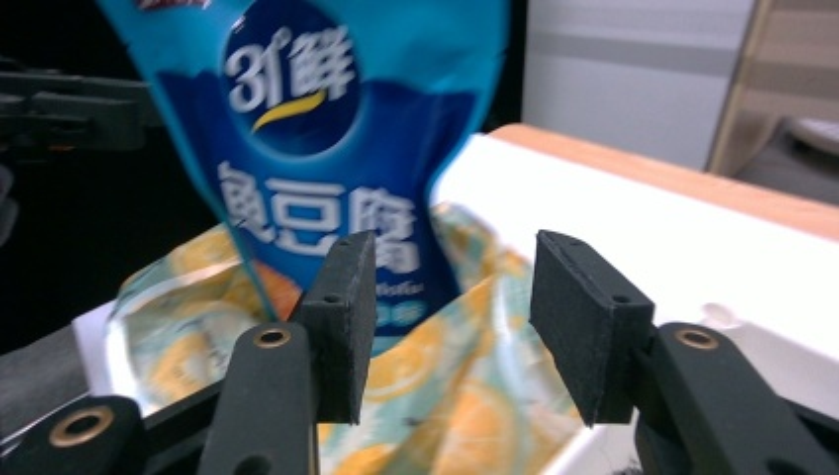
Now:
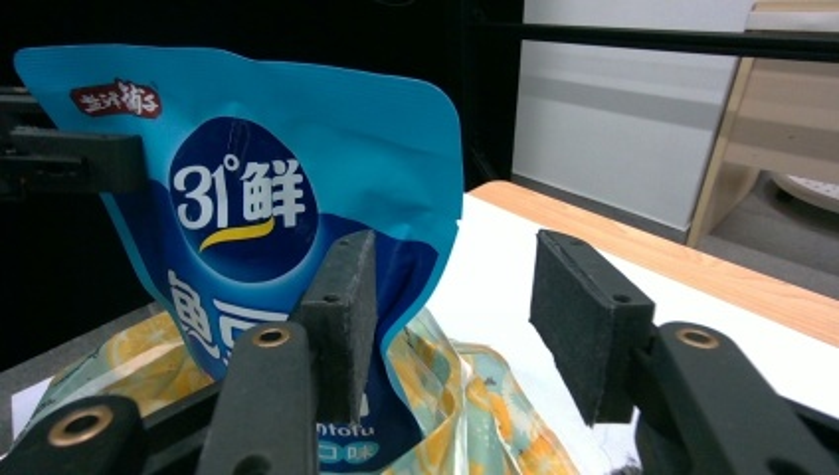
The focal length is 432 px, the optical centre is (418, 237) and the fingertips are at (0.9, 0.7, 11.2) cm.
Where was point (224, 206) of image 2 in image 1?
[275, 84]
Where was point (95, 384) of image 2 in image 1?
[163, 286]
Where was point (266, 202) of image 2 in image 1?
[314, 76]
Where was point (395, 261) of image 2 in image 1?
[437, 114]
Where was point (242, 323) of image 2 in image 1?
[296, 199]
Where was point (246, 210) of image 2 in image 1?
[295, 86]
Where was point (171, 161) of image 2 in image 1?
[224, 44]
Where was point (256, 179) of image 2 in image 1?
[304, 53]
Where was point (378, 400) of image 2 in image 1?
[428, 256]
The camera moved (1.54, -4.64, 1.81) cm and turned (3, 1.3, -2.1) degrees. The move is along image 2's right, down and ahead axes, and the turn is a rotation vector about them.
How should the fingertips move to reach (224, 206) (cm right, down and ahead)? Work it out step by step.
Same point in image 1: (275, 84)
Lens distortion: small
With the camera's turn undone = (275, 84) rotated by (-3, -1.3, 2.1) degrees = (272, 103)
Shift in y = 103 - 206 = -103 px
Pixels from centre = 103 - 237 = -134 px
Depth = (focal length · move down - pixels from centre · move ahead) / shift = (432 · (-4.64) - (-134) · 1.81) / (-103) = (-2004.48 - (-242.54)) / (-103) = -1761.94 / (-103) = 17.1 cm
Right of the camera = (x - centre x) · depth / focal length = (224 - 418) · 17.1 / 432 = -7.7 cm
Down from the camera = (y - centre y) · depth / focal length = (206 - 237) · 17.1 / 432 = -1.2 cm
From the fingertips = (right, down, depth) - fingertips = (-7.7, -1.2, 17.1) - (0.9, 0.7, 11.2) = (-8.6, -1.9, 5.9) cm
Is that point where the fingertips would close? no
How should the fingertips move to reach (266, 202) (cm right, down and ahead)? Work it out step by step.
Same point in image 1: (314, 76)
Lens distortion: small
With the camera's turn undone = (314, 76) rotated by (-3, -1.3, 2.1) degrees = (311, 97)
Shift in y = 97 - 202 = -105 px
Pixels from centre = 97 - 237 = -140 px
Depth = (focal length · move down - pixels from centre · move ahead) / shift = (432 · (-4.64) - (-140) · 1.81) / (-105) = (-2004.48 - (-253.4)) / (-105) = -1751.08 / (-105) = 16.7 cm
Right of the camera = (x - centre x) · depth / focal length = (266 - 418) · 16.7 / 432 = -5.9 cm
Down from the camera = (y - centre y) · depth / focal length = (202 - 237) · 16.7 / 432 = -1.4 cm
From the fingertips = (right, down, depth) - fingertips = (-5.9, -1.4, 16.7) - (0.9, 0.7, 11.2) = (-6.8, -2.1, 5.5) cm
Is that point where the fingertips would close? no
